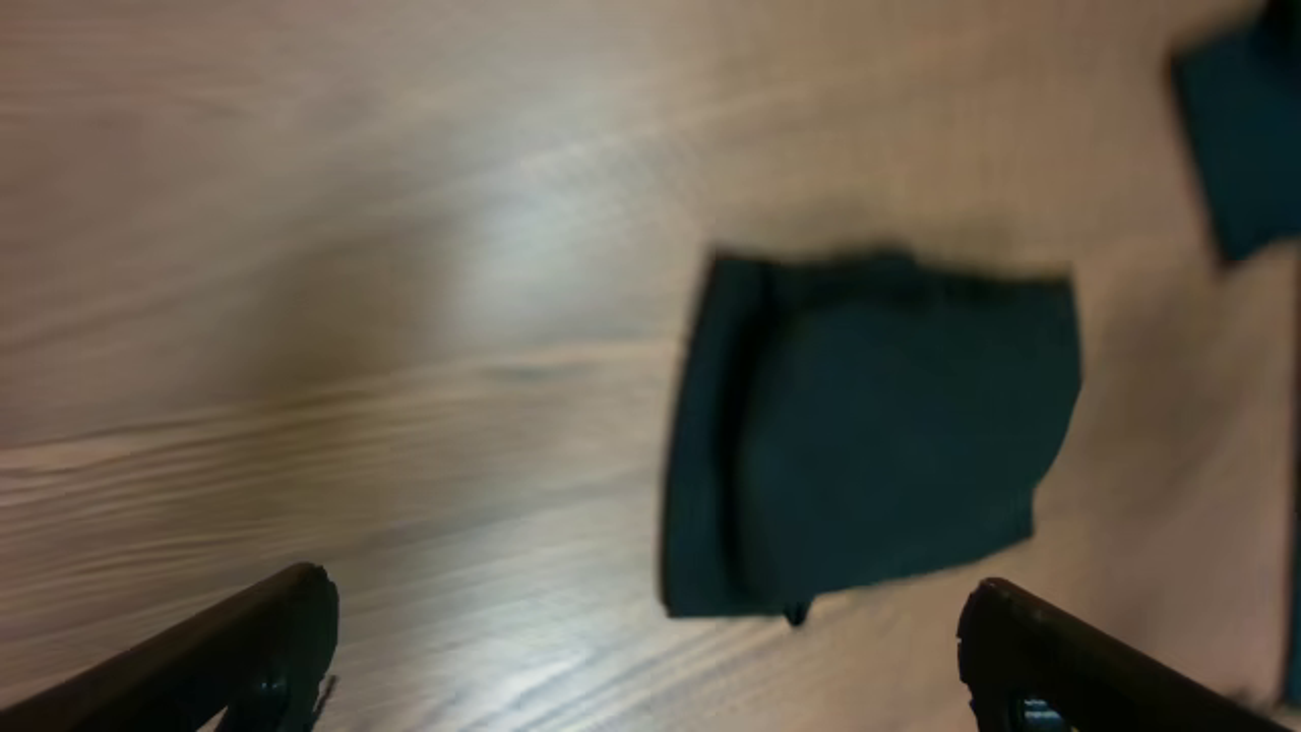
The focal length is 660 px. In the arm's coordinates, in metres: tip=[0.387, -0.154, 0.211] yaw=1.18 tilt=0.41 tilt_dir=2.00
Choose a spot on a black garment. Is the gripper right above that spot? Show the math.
Black garment: at (883, 373)
Spot straight below the gripper: (513, 367)
Gap right in the image ≈ 0.179 m
Gap up in the image ≈ -0.005 m
Image right, in the arm's axes = (cos(yaw), sin(yaw)) = (cos(1.18), sin(1.18)) = (0.381, 0.925)
Image up, in the arm's axes = (-sin(yaw), cos(yaw)) = (-0.925, 0.381)
Move = gap right * image right + gap up * image up = 0.179 * (0.381, 0.925) + (-0.005) * (-0.925, 0.381) = (0.073, 0.164) m
Target = tip + move = (0.387, -0.154) + (0.073, 0.164) = (0.460, 0.010) m
Length of the move = sqrt(0.073^2 + 0.164^2) = 0.180 m
Lined up (within 0.02 m)? 0.180 >= 0.02, so no
